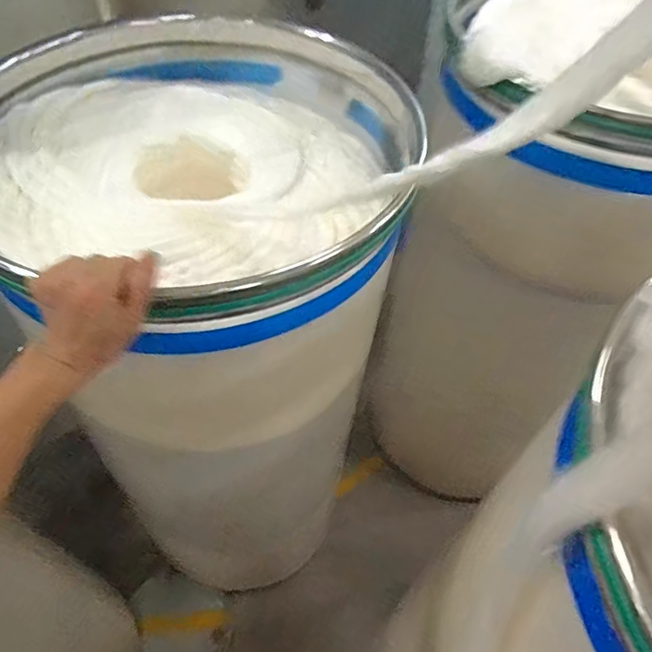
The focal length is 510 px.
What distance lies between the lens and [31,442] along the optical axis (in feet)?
1.158

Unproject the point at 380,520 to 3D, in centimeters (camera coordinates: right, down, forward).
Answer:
(14.4, 52.8, 135.3)

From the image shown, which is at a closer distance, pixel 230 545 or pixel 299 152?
pixel 299 152

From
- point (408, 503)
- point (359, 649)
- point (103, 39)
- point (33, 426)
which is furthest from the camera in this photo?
point (408, 503)

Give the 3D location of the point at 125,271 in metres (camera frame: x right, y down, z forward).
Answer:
(-0.147, -0.038, 0.371)

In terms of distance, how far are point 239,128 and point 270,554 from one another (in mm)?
976

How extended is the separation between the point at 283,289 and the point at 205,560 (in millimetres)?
954

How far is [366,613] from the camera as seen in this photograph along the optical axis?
3.872 feet

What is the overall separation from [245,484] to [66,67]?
0.858 meters

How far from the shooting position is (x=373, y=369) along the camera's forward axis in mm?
1396

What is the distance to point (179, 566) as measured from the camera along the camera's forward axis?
3.755 feet

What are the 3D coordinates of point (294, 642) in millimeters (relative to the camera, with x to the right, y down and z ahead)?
(-76, 759, 1151)

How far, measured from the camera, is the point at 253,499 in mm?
1174

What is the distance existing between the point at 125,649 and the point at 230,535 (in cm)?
33.6

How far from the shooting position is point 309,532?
125.1 centimetres

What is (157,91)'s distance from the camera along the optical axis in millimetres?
731

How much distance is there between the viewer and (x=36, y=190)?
0.554 m

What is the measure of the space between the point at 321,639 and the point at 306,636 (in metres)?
0.037

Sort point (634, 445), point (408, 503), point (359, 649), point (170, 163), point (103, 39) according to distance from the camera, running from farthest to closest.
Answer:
1. point (408, 503)
2. point (359, 649)
3. point (103, 39)
4. point (170, 163)
5. point (634, 445)

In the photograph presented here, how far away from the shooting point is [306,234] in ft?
1.903

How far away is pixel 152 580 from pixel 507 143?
1.155 m

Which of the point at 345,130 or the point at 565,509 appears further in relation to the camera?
the point at 345,130
